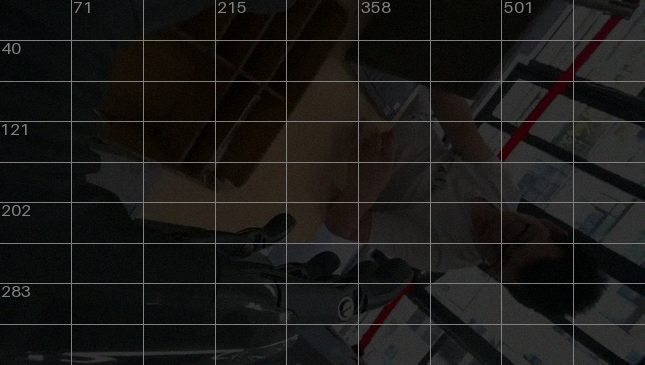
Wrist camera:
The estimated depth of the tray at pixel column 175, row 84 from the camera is 313 millimetres.
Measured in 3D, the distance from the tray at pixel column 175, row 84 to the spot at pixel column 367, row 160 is 446 millimetres.
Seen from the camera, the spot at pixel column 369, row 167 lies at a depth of 695 millimetres.
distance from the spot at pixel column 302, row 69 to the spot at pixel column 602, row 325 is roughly 3759 millimetres
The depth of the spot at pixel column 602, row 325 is 2836 millimetres.
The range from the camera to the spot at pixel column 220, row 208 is 529 millimetres.
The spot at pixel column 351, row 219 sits 795 millimetres from the camera.
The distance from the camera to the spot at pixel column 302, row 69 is 308 millimetres.
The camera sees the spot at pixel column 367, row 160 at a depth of 690 millimetres.
